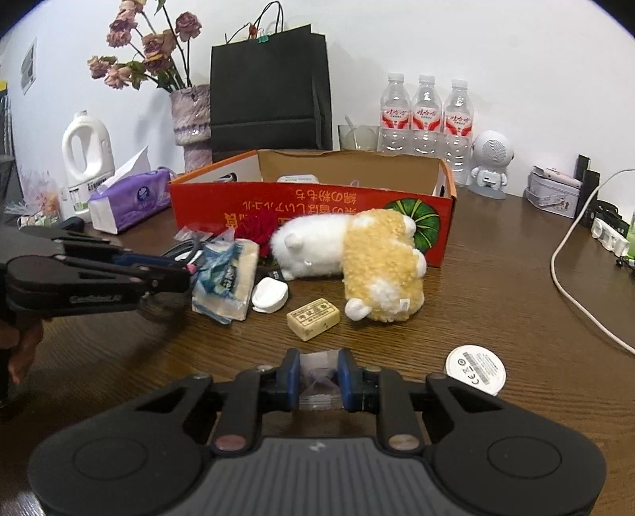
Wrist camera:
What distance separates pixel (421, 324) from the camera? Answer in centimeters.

Estimated at 20.5 cm.

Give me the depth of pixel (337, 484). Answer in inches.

Close to 1.7 in.

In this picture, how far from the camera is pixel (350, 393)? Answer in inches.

The depth is 3.7 in.

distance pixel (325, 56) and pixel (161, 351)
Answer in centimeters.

My estimate is 60.5 cm.

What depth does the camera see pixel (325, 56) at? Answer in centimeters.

That's 47.2 cm.

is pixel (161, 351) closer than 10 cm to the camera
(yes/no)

no

